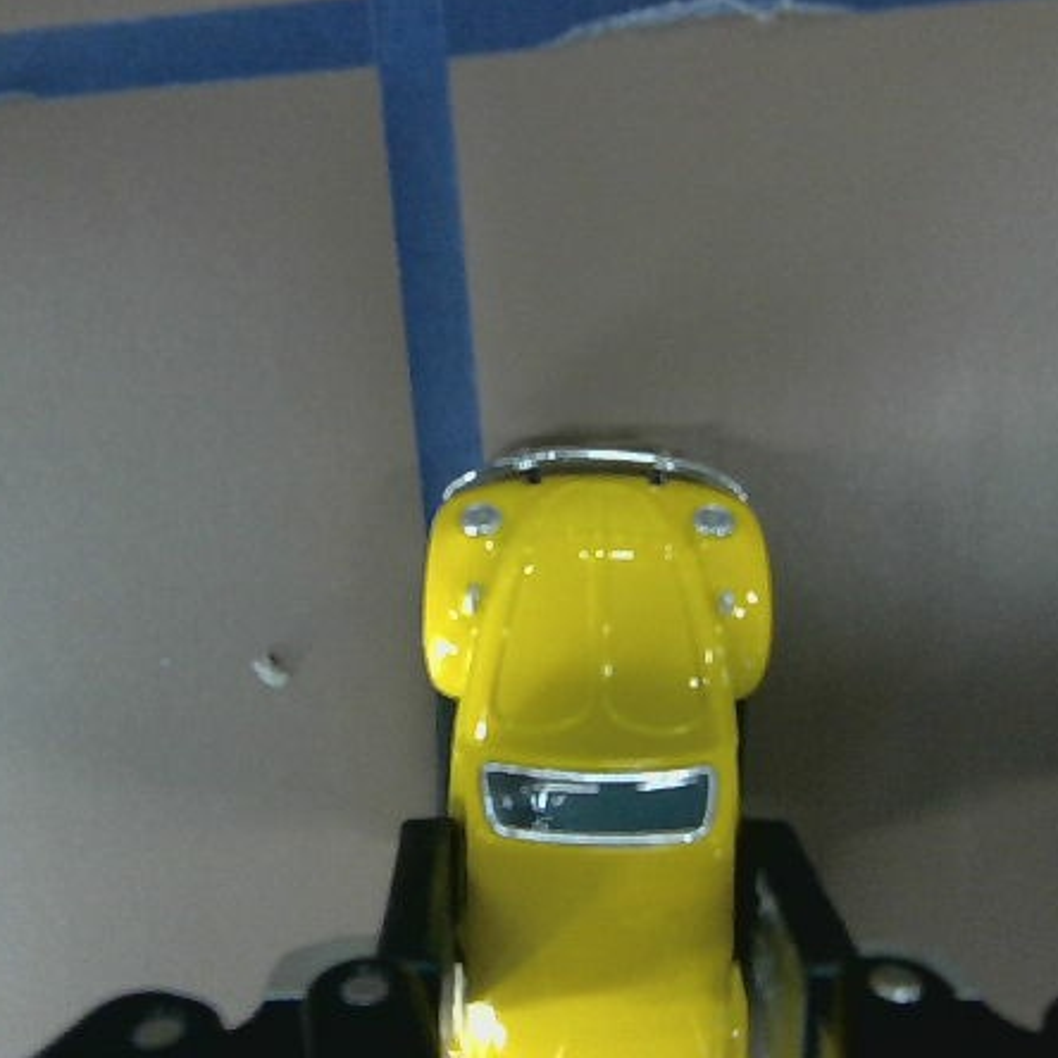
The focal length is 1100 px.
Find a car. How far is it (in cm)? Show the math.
Position in the image: (594, 575)
Edge pixels: (451, 751), (737, 751)
Span in pixels = 737 − 451 = 286 px
Real span ≈ 3.6 cm
Distance = focal length × real span / span in pixels = 1100 × 3.6 / 286 = 13.8 cm
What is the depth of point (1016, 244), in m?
0.160
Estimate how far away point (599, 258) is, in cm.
16.3
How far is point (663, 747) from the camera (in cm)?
13.6
